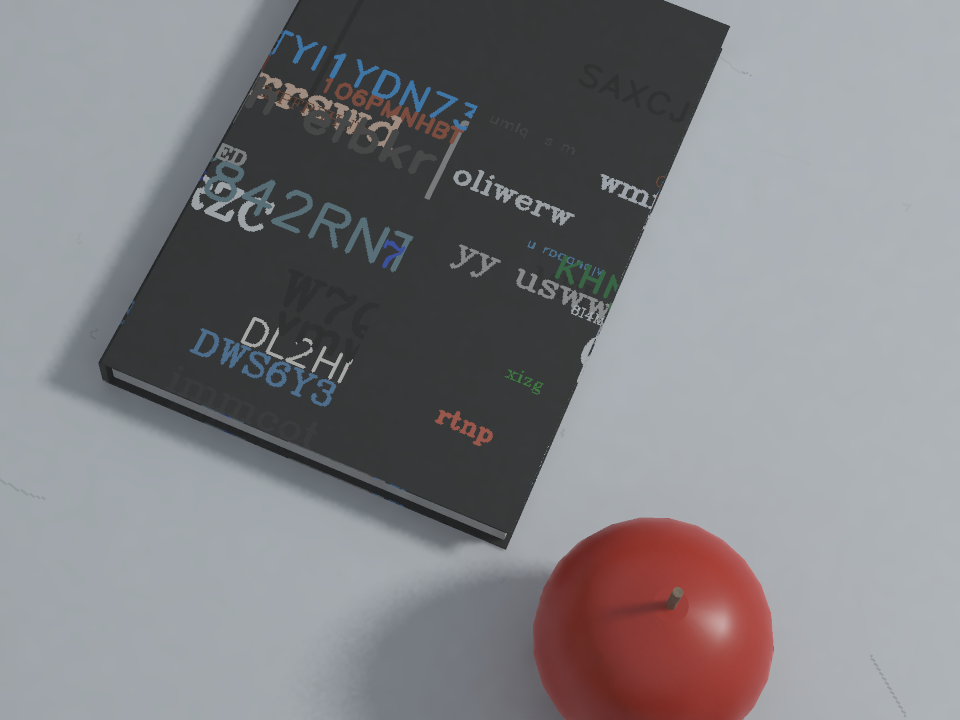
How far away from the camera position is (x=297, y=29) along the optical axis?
0.574m

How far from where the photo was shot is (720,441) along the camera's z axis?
0.545 m

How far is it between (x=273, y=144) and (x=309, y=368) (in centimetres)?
7.0

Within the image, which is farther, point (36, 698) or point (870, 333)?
point (870, 333)

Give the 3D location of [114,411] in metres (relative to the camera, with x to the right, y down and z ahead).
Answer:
(-0.099, 0.014, 0.535)

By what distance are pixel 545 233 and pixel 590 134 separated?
3.5 centimetres

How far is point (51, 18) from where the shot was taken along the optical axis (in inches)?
23.00

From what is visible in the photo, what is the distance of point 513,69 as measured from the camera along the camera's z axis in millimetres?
574

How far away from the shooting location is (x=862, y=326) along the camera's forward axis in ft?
1.846

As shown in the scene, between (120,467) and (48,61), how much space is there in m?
0.131

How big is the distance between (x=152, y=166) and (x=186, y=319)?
58 mm

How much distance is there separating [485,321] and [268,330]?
59 mm

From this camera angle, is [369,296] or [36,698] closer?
[36,698]

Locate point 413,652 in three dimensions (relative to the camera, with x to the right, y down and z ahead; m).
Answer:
(-0.017, 0.076, 0.513)

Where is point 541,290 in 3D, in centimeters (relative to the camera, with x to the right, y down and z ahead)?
(1.7, -1.9, 54.5)

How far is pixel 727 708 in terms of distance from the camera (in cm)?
47.1

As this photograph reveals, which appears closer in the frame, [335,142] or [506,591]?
[506,591]

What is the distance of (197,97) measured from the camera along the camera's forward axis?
577mm

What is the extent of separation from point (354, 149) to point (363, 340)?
0.060 m

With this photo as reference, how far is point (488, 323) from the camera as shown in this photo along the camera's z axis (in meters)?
0.539

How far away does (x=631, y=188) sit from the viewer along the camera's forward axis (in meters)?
0.560
